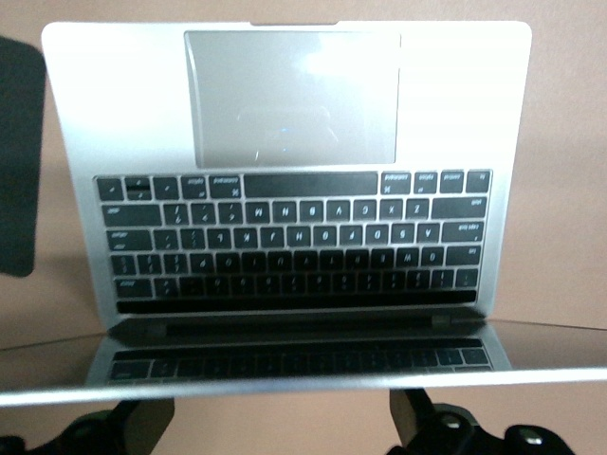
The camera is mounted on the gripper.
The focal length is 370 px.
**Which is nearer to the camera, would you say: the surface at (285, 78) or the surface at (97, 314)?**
The surface at (285, 78) is closest.

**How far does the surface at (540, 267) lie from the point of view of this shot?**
The surface at (540, 267) sits about 28.5 centimeters away.

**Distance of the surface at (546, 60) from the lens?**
It's about 24.2 centimeters away.

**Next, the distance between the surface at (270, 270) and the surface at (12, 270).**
approx 19.0 centimeters

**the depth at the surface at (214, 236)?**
I'd estimate 26.1 centimeters.

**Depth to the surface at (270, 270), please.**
Looks like 27.0 centimeters.

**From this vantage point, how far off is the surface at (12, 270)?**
It's roughly 26.8 centimeters from the lens.

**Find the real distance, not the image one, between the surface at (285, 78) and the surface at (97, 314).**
Close to 22.4 centimeters.

